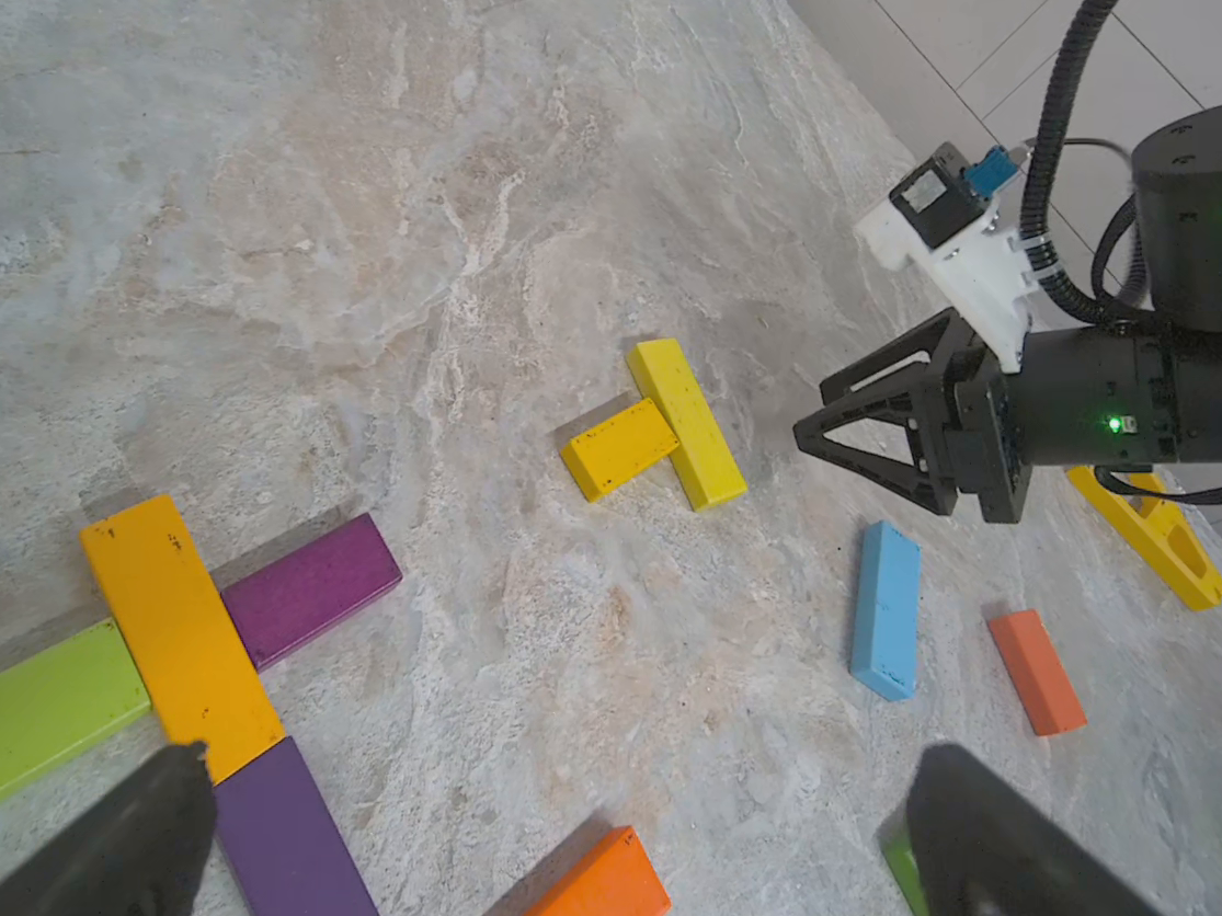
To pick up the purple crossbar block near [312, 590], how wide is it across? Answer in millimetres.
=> Approx. 28mm
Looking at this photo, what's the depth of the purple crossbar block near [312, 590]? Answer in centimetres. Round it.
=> Approx. 26cm
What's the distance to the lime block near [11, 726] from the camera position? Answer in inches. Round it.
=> Approx. 8in
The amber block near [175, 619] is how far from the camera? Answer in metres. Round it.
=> Approx. 0.24m
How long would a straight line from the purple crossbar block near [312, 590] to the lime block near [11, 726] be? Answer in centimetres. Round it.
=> Approx. 9cm
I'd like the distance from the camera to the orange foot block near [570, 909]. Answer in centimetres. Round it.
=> Approx. 25cm
